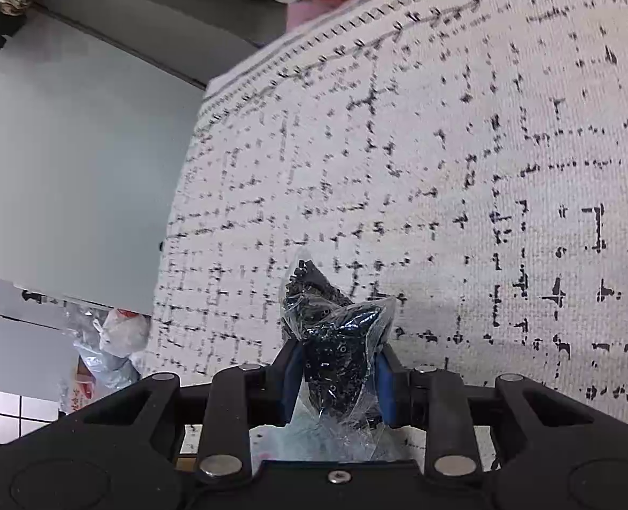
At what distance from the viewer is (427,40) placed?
0.840 ft

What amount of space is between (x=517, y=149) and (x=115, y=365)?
1.660 m

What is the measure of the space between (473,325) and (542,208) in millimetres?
69

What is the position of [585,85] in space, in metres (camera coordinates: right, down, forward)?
(0.142, -0.091, 0.162)

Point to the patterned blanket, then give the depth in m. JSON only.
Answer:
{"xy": [541, 169], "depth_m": 0.176}

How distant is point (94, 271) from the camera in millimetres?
1229

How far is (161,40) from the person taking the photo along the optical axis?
3.880 ft

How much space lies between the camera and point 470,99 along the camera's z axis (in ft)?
0.725

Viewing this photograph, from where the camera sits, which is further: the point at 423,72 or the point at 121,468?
the point at 423,72

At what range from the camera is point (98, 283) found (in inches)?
48.91

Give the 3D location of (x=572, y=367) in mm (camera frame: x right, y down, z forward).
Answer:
(112, 49, 143)

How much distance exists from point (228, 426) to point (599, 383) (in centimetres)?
15.1

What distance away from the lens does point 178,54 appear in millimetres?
1265

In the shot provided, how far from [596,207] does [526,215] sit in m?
0.037

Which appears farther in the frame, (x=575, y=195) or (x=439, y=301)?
(x=439, y=301)

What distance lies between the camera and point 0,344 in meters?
1.819

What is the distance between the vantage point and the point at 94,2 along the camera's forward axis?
0.969 meters

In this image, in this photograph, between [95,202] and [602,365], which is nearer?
[602,365]
